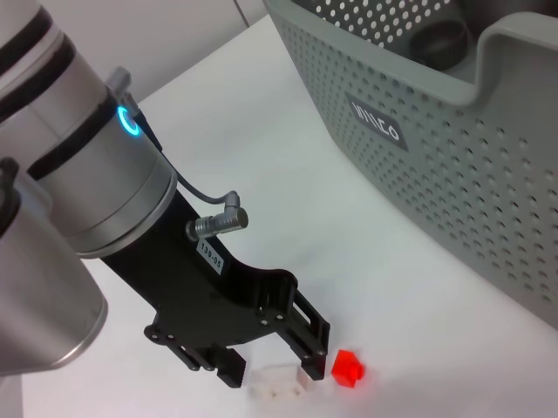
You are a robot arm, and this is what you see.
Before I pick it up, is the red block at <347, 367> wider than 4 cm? no
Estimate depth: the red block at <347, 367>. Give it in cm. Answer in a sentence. The camera sees the red block at <347, 367> at a depth of 30.1 cm.
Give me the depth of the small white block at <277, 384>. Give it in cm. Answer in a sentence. The small white block at <277, 384> appears at a camera distance of 31.5 cm.
